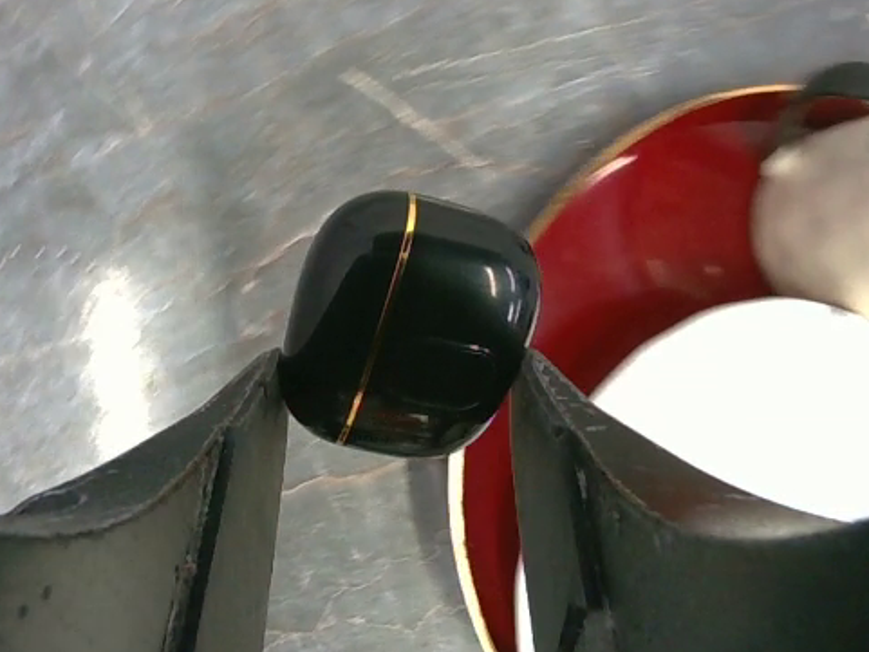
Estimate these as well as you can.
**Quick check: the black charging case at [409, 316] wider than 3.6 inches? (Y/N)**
N.

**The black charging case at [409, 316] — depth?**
From where the picture was taken, the black charging case at [409, 316] is about 4.9 inches away.

